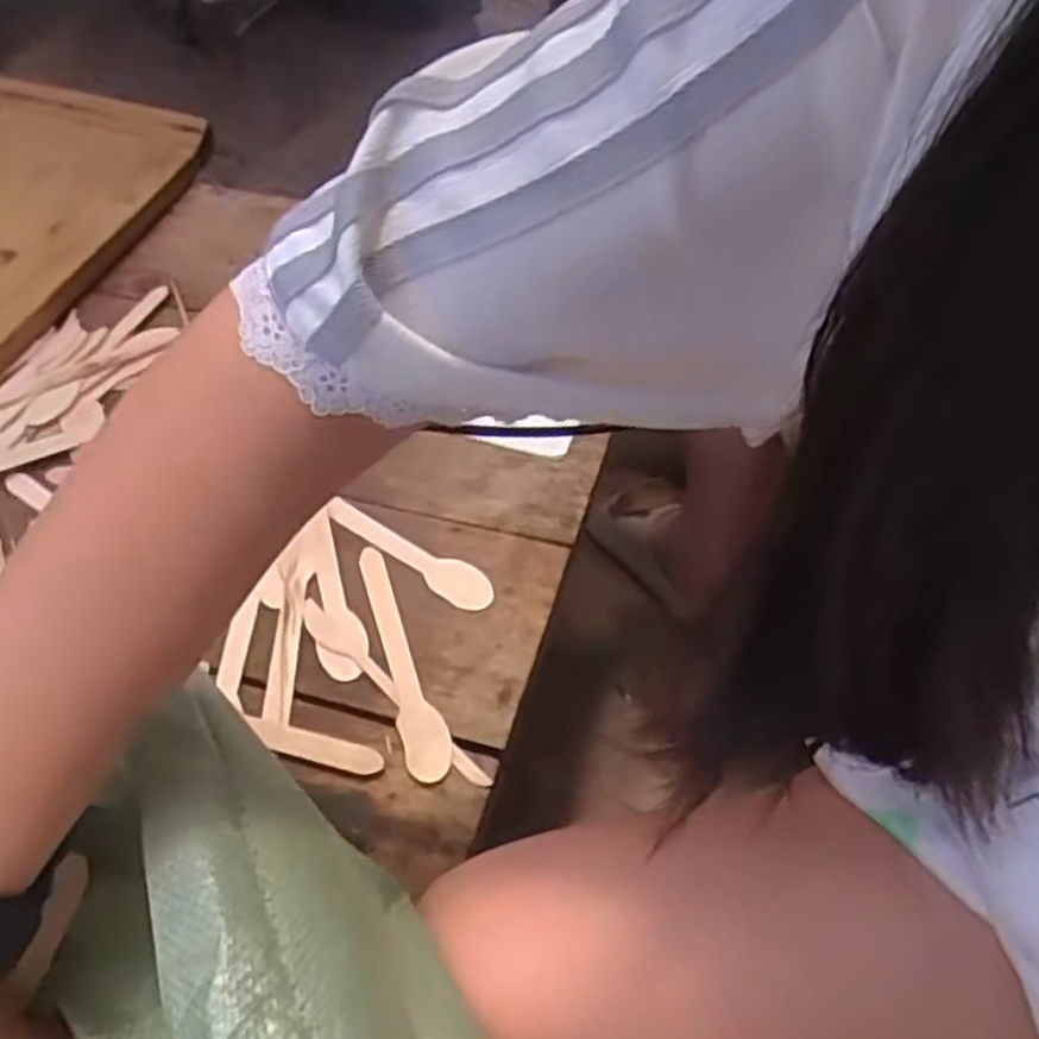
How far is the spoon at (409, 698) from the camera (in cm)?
52.4
